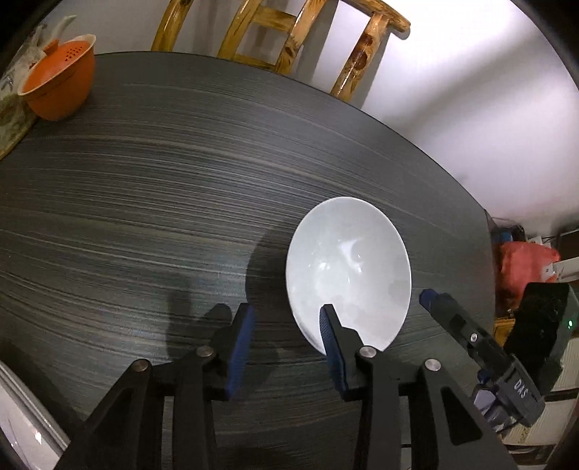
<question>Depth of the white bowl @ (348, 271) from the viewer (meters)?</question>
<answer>around 0.180m</answer>
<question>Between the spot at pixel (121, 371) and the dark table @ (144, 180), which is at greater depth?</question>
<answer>the dark table @ (144, 180)</answer>
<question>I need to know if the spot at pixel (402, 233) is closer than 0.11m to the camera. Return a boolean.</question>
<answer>false</answer>
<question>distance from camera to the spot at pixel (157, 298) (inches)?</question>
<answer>around 5.2in</answer>
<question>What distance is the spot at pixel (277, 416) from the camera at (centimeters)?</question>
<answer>around 14.6cm</answer>
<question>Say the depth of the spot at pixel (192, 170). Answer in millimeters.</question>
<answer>around 158mm</answer>
